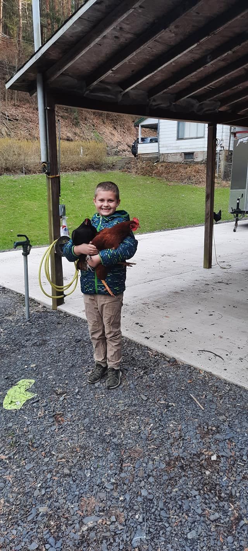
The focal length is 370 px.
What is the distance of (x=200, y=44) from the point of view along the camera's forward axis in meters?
3.49

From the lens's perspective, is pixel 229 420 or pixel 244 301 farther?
pixel 244 301

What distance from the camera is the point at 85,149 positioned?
2055 cm

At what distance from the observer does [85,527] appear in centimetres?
160

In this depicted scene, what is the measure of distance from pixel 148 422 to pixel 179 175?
19.0 meters

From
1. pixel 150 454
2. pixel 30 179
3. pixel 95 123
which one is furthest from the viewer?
pixel 95 123

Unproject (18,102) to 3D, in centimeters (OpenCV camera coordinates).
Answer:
(-761, -1251, 2691)

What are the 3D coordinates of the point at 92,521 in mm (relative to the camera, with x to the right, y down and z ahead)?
(-136, 1073, 1621)

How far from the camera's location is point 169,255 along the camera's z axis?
278 inches

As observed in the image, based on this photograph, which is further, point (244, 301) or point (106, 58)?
point (244, 301)

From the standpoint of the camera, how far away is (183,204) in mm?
14828

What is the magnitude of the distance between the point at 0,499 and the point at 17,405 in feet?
2.51

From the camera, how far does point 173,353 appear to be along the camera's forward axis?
3.10 metres

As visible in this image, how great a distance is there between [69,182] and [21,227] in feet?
23.0

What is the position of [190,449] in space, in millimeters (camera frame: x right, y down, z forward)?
(361, 951, 2035)

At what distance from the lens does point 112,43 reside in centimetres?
326

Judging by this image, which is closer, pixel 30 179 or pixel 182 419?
pixel 182 419

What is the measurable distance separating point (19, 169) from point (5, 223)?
317 inches

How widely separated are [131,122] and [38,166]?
19151mm

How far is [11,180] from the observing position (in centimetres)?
1614

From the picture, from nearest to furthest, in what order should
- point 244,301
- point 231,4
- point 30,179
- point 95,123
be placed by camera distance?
point 231,4, point 244,301, point 30,179, point 95,123

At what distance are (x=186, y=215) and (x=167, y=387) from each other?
11.0 m

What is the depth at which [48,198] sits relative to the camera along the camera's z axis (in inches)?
158
